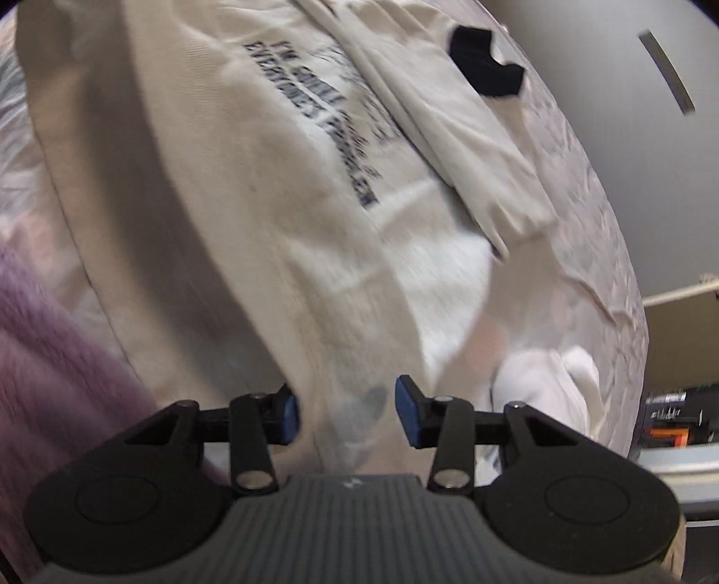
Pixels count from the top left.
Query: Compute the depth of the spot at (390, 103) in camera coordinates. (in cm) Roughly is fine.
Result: 30 centimeters.
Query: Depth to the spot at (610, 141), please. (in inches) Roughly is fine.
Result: 46 inches.
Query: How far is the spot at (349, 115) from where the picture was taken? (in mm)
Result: 273 millimeters.
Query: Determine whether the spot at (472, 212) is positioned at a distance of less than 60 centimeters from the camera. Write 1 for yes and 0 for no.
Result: 1
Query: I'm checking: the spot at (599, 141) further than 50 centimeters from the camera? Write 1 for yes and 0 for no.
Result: 1
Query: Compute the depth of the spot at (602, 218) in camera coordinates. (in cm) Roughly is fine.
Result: 70 centimeters.
